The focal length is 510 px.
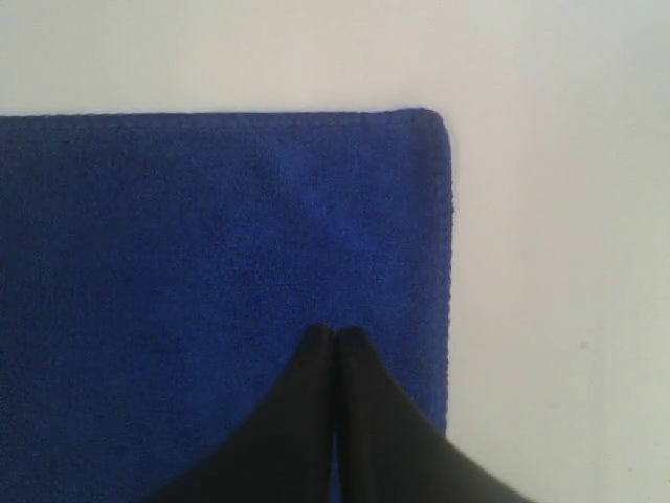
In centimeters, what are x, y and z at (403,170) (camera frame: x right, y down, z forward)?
(2.4, -2.1, 17.9)

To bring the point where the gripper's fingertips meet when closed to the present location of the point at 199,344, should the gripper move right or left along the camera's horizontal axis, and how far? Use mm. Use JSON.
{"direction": "left", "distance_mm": 44}

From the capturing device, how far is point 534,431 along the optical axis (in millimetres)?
186

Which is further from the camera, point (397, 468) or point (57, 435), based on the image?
point (57, 435)

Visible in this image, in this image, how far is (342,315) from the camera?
0.583ft

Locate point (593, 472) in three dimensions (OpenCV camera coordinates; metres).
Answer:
(0.094, 0.088, 0.188)

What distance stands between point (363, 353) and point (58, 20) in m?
0.15

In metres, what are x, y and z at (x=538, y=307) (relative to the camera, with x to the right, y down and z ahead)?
(0.074, 0.028, 0.186)

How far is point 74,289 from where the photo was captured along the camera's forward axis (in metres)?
0.17

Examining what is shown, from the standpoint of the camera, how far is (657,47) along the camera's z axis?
0.19m

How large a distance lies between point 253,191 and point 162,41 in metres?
0.06

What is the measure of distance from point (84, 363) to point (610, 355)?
18.3cm

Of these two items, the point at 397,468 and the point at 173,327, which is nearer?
the point at 397,468

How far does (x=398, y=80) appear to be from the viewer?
182mm

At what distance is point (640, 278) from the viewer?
190mm

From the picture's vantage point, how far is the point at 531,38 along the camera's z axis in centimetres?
18.7

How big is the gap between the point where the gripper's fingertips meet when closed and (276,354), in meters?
0.06

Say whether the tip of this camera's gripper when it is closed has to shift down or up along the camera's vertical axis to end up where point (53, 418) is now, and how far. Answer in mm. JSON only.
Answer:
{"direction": "down", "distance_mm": 30}

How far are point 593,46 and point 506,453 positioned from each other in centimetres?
14.9

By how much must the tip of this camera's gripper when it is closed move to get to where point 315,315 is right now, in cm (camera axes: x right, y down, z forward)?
(-0.6, -0.2, 5.7)

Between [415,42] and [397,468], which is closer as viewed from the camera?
[397,468]

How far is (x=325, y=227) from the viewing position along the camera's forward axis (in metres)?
0.18

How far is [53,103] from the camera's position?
172 millimetres

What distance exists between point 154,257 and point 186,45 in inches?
2.84

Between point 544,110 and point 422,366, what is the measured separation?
3.99 inches
